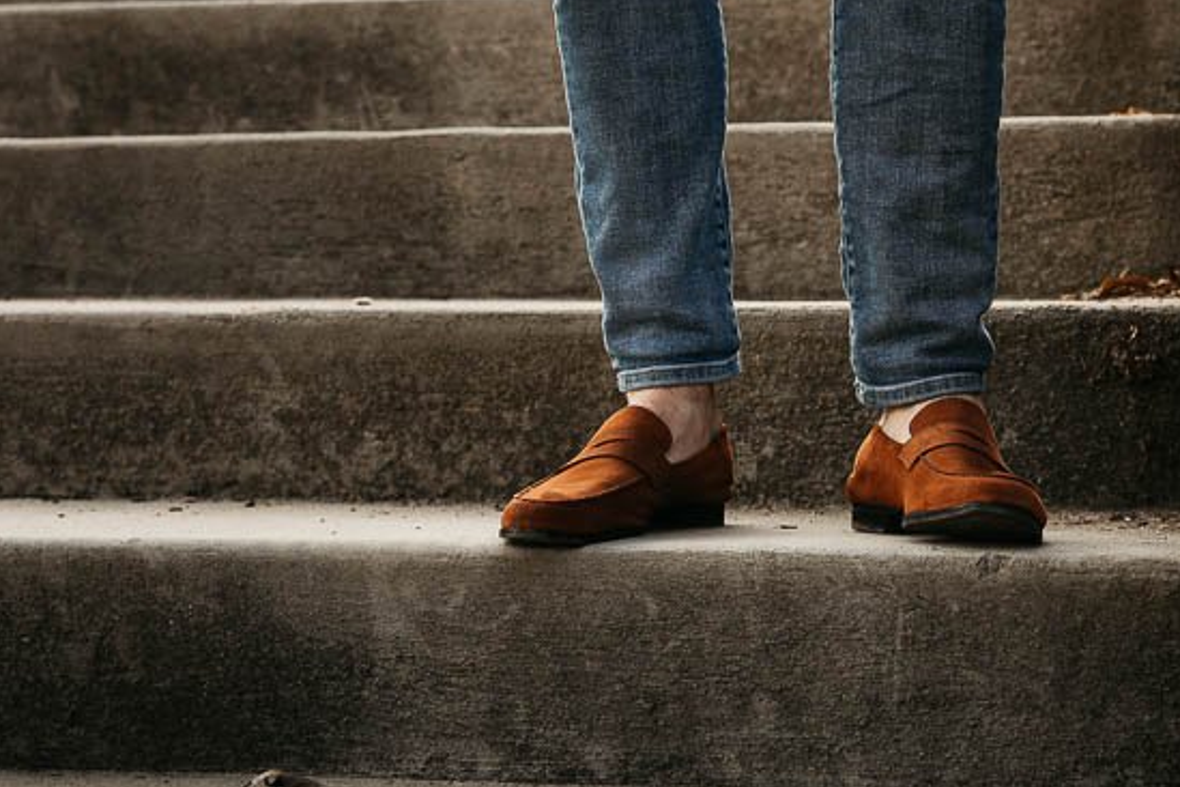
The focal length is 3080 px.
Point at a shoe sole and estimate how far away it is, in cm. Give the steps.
Position in the image: (620, 534)
Edge pixels: (499, 538), (725, 514)
Apparent size = sqrt((725 - 499)**2 + (538 - 514)**2) = 227 px
Physical size ~ 21.0 cm
Depth = focal length * physical size / apparent size = 3080 * 21.0 / 227 = 284.9 cm
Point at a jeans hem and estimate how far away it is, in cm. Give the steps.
Position in the image: (921, 390)
Edge pixels: (858, 398), (987, 379)
Apparent size = sqrt((987 - 858)**2 + (398 - 379)**2) = 130 px
Physical size ~ 11.6 cm
Depth = focal length * physical size / apparent size = 3080 * 11.6 / 130 = 274.8 cm
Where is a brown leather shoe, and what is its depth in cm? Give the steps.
Position in the image: (624, 487)
Edge pixels: (499, 521), (731, 459)
Apparent size = sqrt((731 - 499)**2 + (521 - 459)**2) = 240 px
Physical size ~ 21.7 cm
Depth = focal length * physical size / apparent size = 3080 * 21.7 / 240 = 278.5 cm
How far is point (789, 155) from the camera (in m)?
3.436
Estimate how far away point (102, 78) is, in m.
3.947
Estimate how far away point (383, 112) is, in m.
3.900
